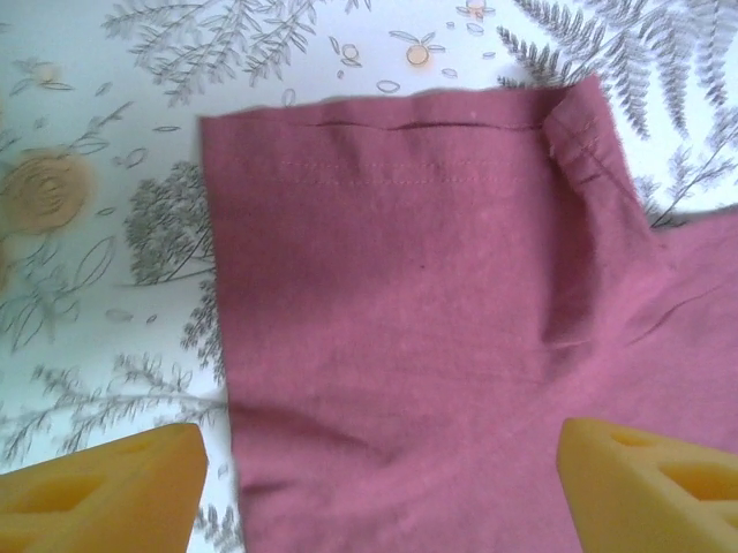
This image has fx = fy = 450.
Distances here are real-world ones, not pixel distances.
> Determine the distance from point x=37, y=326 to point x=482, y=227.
16.5 cm
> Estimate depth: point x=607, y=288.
16.2 cm
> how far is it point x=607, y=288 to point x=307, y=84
13.5 cm
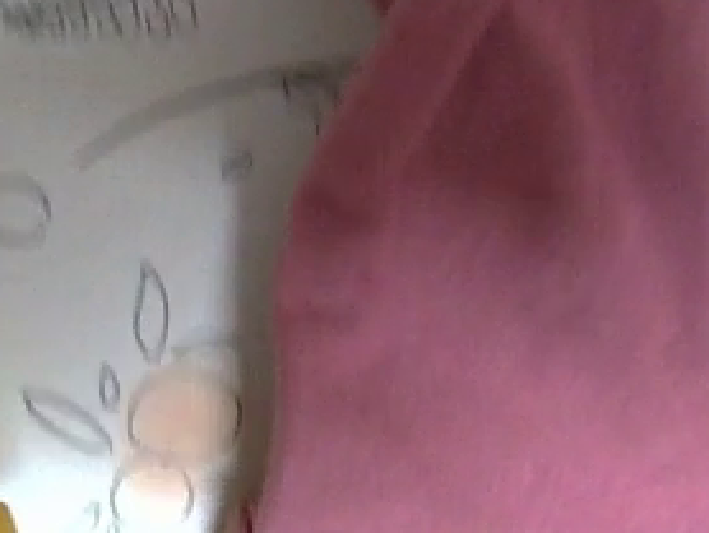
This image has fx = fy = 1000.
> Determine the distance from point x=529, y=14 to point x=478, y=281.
3.4 cm
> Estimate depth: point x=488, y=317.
12.9 cm
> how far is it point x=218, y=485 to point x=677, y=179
7.2 cm
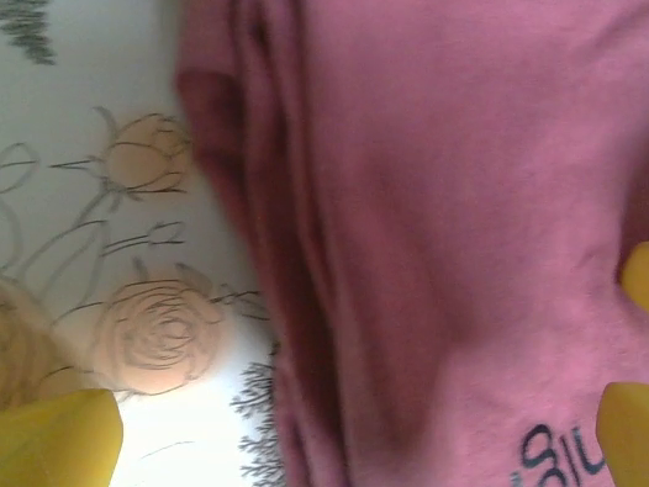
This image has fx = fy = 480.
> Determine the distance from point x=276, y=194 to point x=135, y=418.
5.9 cm
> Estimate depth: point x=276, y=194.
10.9 cm
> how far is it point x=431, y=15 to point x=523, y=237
5.7 cm
